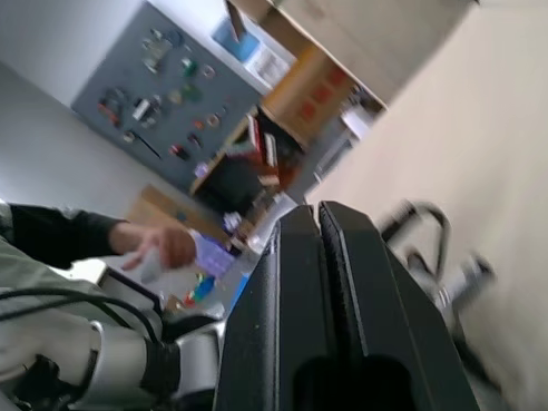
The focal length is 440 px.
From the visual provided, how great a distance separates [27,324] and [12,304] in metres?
0.018

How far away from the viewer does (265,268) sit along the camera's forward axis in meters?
0.073

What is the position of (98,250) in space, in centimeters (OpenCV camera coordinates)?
(-35.6, 9.0, 91.4)

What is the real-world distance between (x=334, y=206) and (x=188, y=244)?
775 millimetres

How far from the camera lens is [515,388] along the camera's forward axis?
0.247 meters

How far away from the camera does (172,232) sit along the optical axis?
83.3cm

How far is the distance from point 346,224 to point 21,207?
96.4cm

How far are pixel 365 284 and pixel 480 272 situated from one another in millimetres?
214

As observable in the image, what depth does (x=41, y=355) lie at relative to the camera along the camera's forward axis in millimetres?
305

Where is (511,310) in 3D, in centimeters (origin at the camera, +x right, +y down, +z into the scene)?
(15.3, 6.8, 27.7)

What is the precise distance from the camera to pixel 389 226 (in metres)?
0.293

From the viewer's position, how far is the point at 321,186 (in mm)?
759

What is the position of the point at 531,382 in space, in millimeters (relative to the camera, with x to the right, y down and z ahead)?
(144, 99, 240)

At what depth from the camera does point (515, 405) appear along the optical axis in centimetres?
24.1

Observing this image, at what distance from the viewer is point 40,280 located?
792 mm

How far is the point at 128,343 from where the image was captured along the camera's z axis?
1.147 ft
